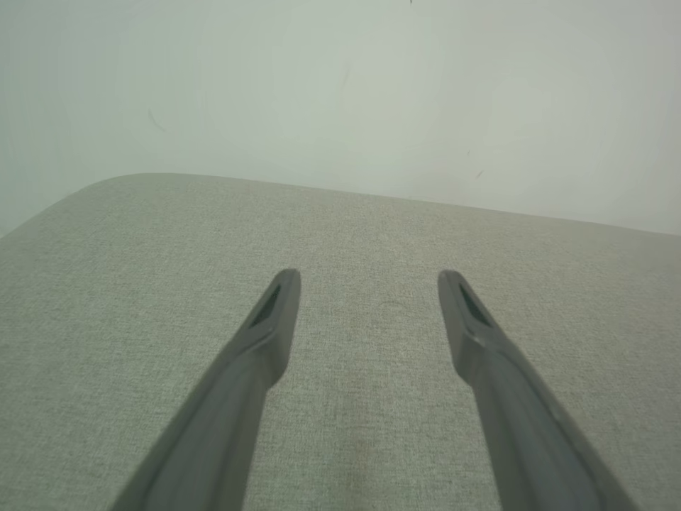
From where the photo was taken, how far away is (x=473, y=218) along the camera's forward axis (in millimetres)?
434

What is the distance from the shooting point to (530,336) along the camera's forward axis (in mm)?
251

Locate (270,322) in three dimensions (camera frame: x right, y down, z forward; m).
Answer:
(-0.017, 0.017, 0.086)

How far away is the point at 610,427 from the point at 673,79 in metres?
0.685

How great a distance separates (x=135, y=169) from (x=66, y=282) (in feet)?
1.539

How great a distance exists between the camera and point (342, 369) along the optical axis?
0.214 m

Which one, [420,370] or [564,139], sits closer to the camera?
[420,370]

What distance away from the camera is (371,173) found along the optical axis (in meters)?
0.658

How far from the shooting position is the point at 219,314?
244mm

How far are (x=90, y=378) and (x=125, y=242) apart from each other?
0.495 feet

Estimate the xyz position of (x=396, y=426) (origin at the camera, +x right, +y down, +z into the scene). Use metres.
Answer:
(0.032, 0.097, 0.188)

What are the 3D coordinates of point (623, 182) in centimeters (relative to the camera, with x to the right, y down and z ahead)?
(56.5, -14.6, 64.6)

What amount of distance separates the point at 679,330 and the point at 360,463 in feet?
1.010

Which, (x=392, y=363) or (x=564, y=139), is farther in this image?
(x=564, y=139)

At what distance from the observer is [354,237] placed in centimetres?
34.6

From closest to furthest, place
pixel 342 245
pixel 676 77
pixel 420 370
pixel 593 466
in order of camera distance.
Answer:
pixel 593 466 → pixel 420 370 → pixel 342 245 → pixel 676 77

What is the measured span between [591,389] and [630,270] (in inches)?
8.43

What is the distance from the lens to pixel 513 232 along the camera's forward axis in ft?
1.327

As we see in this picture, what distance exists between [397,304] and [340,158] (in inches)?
17.39

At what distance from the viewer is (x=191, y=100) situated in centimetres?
59.8

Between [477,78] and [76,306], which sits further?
[477,78]

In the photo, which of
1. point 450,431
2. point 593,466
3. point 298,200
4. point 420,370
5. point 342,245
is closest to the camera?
point 593,466

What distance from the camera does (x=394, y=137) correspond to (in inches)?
24.55
